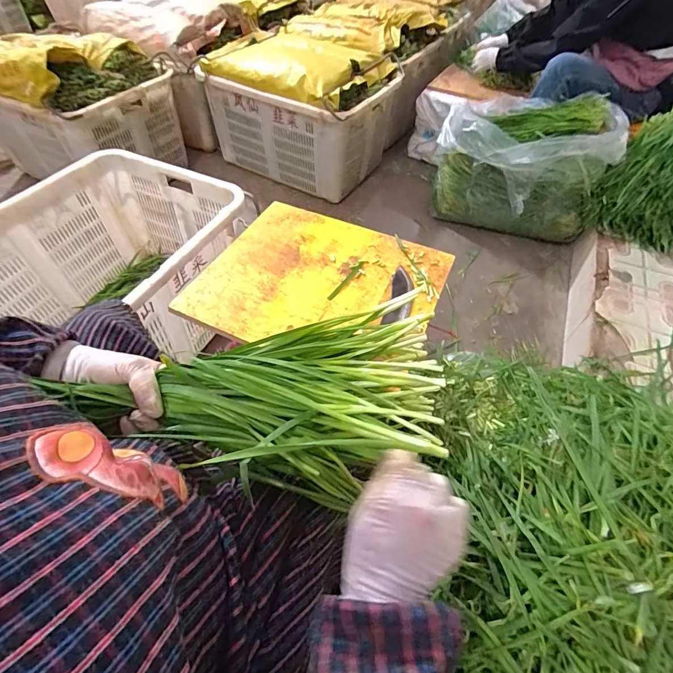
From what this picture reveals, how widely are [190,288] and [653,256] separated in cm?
132.4

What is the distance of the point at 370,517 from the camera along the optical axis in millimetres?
270

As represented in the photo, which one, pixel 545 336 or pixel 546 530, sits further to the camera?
pixel 545 336

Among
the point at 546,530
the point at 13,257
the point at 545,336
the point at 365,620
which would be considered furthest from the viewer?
the point at 545,336

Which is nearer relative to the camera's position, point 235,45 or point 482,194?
point 482,194

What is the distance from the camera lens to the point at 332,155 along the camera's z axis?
1.385 m

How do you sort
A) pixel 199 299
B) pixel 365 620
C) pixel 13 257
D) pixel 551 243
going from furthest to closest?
pixel 551 243, pixel 13 257, pixel 199 299, pixel 365 620

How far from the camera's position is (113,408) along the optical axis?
0.342 m

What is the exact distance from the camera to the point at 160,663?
0.520ft

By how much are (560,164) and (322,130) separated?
0.779m

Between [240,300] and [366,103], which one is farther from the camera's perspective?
[366,103]

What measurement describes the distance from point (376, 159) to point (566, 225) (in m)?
0.876

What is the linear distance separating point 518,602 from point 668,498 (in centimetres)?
23.7

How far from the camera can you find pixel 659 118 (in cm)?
131.9

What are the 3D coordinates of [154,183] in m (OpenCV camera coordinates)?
(-0.516, -0.436, 1.077)

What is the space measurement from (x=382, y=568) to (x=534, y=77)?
6.519 ft

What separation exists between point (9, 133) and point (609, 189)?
6.947 feet

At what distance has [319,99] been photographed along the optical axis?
125.5 centimetres

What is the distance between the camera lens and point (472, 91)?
1670 mm

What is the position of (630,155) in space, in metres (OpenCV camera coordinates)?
(0.928, -0.571, 1.199)

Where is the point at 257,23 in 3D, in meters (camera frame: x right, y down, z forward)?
(-0.374, -1.478, 1.791)

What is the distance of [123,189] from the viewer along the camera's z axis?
1111 millimetres

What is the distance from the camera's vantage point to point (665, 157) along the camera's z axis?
112.3cm
